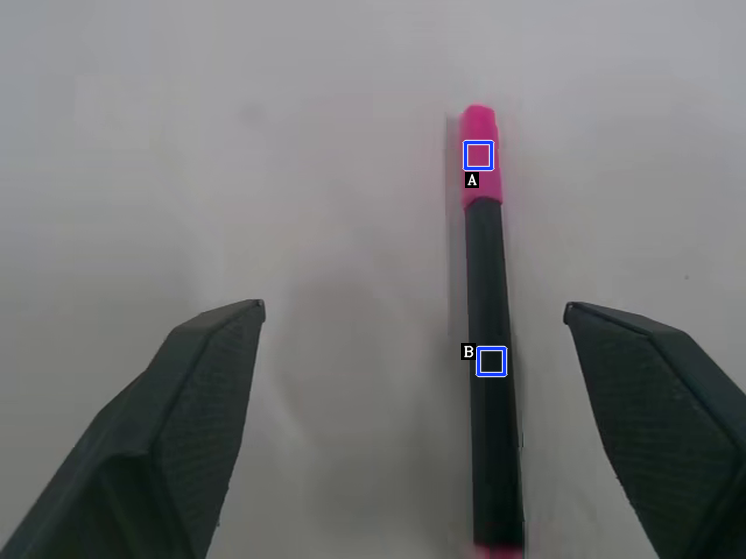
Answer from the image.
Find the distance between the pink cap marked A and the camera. It's about 13.4 cm away.
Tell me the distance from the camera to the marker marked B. Depth: 11.3 cm.
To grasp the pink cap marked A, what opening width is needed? About 1.1 cm across.
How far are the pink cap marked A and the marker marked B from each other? About 6.0 cm.
